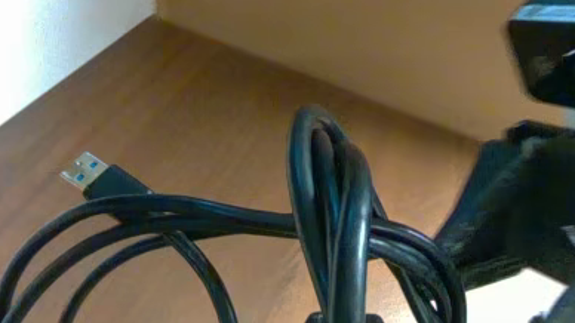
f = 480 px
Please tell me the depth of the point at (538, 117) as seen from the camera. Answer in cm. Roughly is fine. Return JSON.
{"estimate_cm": 79}

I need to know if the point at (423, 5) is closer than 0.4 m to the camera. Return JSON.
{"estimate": false}

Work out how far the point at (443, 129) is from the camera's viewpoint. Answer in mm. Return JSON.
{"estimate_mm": 867}

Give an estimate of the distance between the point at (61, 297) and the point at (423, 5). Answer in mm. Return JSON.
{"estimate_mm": 635}

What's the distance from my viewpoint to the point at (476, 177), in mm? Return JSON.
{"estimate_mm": 197}

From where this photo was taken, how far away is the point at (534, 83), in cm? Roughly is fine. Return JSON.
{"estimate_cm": 19}

